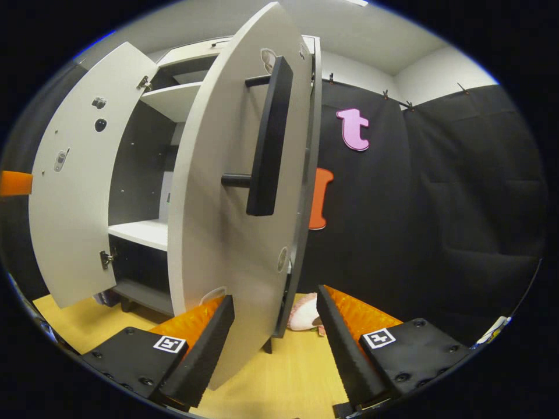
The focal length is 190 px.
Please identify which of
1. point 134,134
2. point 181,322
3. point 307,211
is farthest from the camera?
point 134,134

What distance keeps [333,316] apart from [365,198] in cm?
85.2

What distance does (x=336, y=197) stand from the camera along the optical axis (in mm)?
834

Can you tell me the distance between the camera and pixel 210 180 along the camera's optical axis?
13.6cm

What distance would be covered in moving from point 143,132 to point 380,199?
41.77 inches

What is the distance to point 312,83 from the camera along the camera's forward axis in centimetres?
33.2

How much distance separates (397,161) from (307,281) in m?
0.879

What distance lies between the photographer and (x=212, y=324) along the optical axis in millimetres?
92

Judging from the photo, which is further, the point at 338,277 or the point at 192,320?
the point at 338,277

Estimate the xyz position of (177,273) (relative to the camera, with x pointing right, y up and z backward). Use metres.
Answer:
(-0.074, -0.053, -0.113)

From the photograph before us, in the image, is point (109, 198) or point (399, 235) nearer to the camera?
point (109, 198)

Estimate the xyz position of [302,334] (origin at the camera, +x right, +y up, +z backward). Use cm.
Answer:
(9.1, -50.3, -51.6)

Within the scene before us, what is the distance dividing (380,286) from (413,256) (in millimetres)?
268

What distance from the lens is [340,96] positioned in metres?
0.825

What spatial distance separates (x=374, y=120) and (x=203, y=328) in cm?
116.0

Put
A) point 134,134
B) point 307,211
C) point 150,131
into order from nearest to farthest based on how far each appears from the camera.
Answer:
point 307,211 < point 134,134 < point 150,131

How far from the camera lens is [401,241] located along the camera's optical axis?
2.831ft

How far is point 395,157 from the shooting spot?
850 millimetres

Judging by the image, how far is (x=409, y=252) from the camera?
83.4 cm

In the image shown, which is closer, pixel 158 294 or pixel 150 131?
pixel 158 294

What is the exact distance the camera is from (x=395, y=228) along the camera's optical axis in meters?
0.859

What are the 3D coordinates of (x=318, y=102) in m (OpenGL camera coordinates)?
(0.079, 0.238, -0.304)
